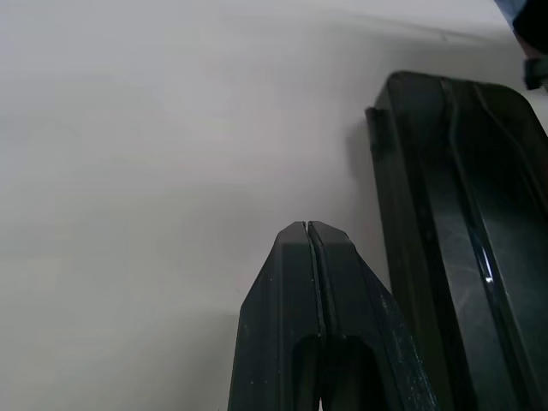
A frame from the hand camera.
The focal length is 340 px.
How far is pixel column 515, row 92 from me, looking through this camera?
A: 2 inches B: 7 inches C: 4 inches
B
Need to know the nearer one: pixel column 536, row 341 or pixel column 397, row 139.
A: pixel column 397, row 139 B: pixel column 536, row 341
B
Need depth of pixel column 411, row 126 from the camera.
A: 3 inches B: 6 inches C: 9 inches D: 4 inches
B
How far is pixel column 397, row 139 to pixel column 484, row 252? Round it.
2 inches
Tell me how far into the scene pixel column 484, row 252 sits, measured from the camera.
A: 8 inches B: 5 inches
B
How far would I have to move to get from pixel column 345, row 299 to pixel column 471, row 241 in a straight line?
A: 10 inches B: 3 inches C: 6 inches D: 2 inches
B
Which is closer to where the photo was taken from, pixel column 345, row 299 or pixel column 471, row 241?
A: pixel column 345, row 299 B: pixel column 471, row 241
A
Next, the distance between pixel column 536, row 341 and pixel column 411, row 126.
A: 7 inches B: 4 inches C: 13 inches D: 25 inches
B
